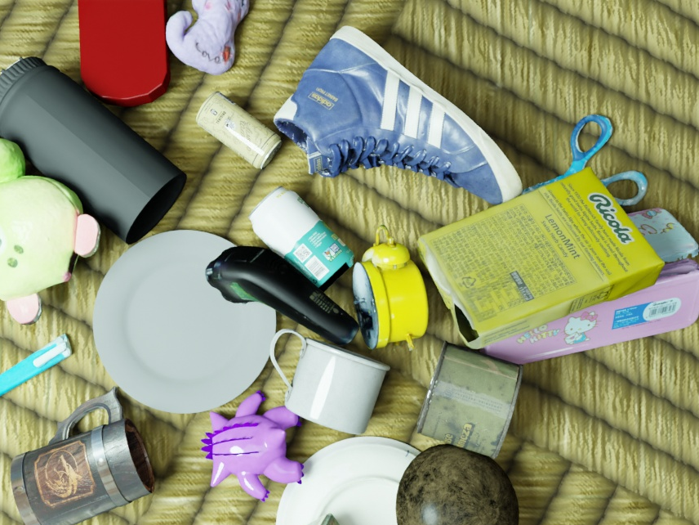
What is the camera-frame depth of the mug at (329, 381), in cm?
69.4
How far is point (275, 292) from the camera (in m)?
0.668
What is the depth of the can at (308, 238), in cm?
71.7
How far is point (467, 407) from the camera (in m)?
0.649
